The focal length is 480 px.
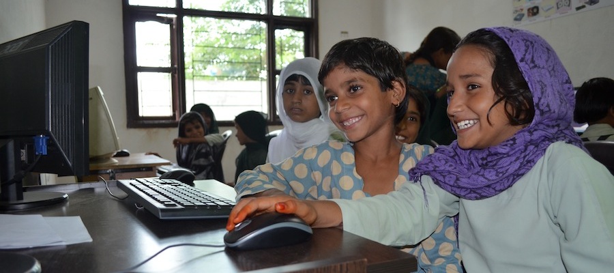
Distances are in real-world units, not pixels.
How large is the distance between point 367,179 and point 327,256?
65 cm

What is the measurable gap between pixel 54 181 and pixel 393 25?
4503mm

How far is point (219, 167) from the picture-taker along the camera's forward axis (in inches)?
175

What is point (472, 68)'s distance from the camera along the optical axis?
0.97 metres

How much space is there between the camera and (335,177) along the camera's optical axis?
1250mm

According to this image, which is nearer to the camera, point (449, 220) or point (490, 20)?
point (449, 220)

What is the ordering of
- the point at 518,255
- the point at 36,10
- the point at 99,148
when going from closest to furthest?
the point at 518,255 → the point at 99,148 → the point at 36,10

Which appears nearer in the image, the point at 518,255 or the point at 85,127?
the point at 518,255

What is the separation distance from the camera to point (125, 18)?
575 centimetres

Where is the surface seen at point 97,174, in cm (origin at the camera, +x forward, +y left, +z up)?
(278, 121, -22)

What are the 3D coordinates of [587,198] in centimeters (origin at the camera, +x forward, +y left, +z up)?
(78, -45, -10)

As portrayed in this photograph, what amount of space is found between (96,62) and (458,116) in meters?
5.51

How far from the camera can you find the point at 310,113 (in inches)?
96.3

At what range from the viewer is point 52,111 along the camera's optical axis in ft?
3.66

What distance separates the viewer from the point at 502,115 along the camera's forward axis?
3.12 feet

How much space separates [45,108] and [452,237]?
1.00m

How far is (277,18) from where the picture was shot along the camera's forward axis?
6.40 m

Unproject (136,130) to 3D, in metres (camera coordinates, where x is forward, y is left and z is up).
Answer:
(5.88, 2.08, 0.07)

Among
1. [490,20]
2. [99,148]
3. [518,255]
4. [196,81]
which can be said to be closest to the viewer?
[518,255]

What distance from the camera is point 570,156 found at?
33.0 inches

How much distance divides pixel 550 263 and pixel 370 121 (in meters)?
0.55

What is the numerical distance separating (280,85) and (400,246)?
1.58m

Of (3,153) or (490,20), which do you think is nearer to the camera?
(3,153)
